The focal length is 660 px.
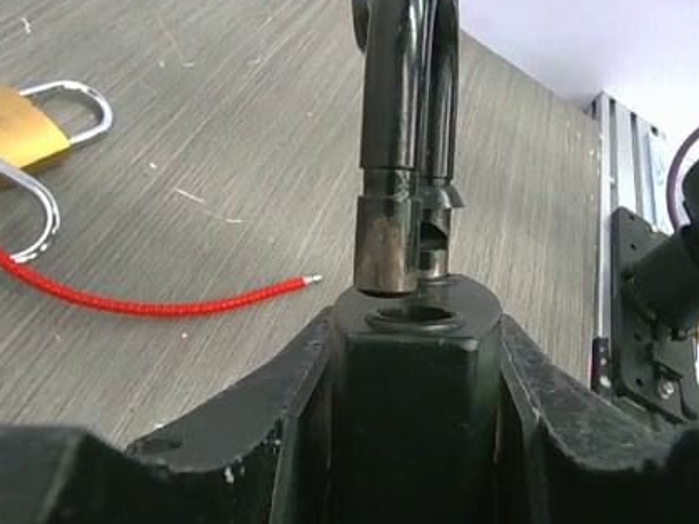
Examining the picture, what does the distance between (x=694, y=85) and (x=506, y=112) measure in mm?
258

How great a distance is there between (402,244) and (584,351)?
0.363m

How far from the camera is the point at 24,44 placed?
0.373 metres

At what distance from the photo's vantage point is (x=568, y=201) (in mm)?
527

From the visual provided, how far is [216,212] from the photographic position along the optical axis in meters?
0.359

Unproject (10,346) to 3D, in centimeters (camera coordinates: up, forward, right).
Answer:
(-3.3, 27.3, -13.3)

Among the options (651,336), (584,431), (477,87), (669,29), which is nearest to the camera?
(584,431)

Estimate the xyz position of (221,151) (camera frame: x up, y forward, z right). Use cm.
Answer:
(6.5, 38.9, -7.4)

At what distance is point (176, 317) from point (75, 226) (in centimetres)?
6.4

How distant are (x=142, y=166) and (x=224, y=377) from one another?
0.127m

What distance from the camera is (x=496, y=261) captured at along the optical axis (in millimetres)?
438

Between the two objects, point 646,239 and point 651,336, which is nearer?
point 651,336

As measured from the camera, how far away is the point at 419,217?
98 mm

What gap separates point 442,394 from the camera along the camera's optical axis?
0.081 metres

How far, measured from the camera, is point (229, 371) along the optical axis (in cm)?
30.6

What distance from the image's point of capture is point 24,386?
0.266 m

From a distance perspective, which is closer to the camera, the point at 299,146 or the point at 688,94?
the point at 299,146

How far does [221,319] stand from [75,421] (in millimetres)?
79

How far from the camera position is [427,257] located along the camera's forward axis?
105 millimetres

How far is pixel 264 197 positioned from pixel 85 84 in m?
0.115

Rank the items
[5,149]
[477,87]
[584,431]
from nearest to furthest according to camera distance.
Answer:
[584,431], [5,149], [477,87]

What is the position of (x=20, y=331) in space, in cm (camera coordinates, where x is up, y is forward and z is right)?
(-2.8, 27.8, -13.1)

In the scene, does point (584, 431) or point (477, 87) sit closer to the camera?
point (584, 431)
